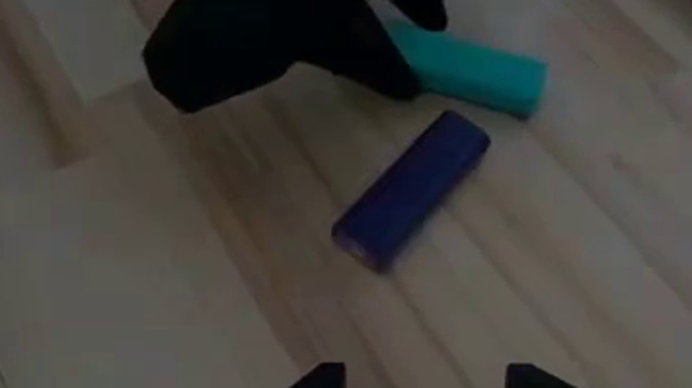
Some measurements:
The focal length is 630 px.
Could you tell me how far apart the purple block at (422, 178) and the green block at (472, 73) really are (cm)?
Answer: 6.0 cm.
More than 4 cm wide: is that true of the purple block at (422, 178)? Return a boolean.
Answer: False
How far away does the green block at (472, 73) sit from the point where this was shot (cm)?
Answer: 27.8 cm.
